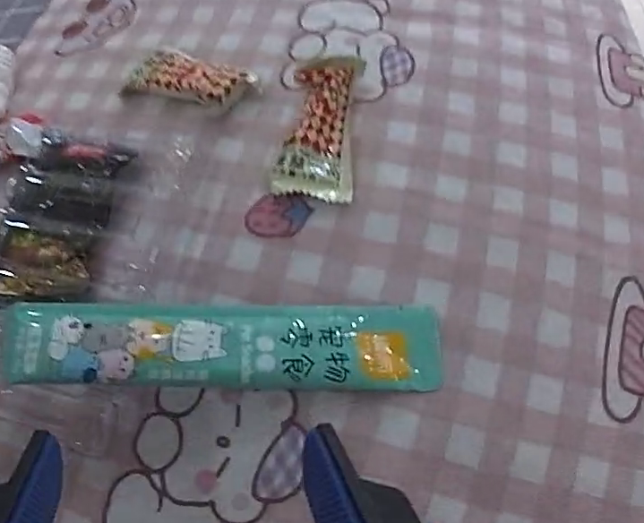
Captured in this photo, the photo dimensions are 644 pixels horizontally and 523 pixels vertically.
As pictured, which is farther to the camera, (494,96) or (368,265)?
(494,96)

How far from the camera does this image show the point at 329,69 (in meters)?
0.239

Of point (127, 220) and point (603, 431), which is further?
point (127, 220)

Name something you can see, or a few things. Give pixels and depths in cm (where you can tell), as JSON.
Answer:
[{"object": "long teal wrapper", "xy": [219, 346], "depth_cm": 17.4}, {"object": "dark clear-film packet", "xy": [58, 227]}]

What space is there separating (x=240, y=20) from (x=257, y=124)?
8.1 cm

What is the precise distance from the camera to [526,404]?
0.581ft

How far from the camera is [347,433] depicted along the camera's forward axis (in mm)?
178

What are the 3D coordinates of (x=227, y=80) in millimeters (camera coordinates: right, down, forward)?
(-40, -84, 242)

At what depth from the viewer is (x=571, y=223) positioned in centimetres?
20.7

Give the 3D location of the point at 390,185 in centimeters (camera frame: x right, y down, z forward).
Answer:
(2.8, -3.0, 22.2)

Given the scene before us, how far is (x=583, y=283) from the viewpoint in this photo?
19.5cm

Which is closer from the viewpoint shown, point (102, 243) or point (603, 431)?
point (603, 431)

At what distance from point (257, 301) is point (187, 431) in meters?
0.054

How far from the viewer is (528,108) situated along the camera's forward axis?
235 millimetres

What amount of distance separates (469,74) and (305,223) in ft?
0.368

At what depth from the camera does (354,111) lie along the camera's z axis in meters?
0.242

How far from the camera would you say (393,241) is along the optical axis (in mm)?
210

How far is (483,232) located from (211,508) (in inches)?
5.56
